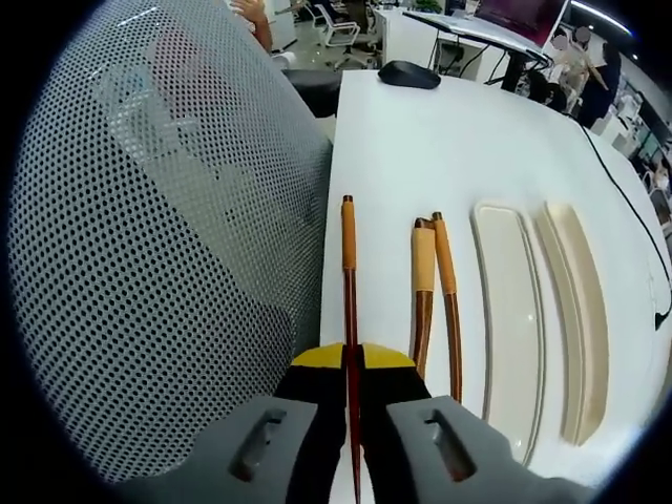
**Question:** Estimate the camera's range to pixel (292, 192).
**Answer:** 6.4 inches

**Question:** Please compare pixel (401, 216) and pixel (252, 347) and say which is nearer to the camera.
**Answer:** pixel (252, 347)

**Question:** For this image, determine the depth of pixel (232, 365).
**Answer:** 3.7 inches

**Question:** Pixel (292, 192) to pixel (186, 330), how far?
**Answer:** 4.8 inches

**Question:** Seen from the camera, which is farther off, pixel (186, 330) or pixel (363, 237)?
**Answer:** pixel (363, 237)

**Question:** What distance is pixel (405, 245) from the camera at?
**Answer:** 6.2 inches

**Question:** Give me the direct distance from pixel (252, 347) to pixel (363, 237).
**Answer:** 4.2 inches

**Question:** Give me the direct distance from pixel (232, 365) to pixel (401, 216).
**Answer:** 6.0 inches

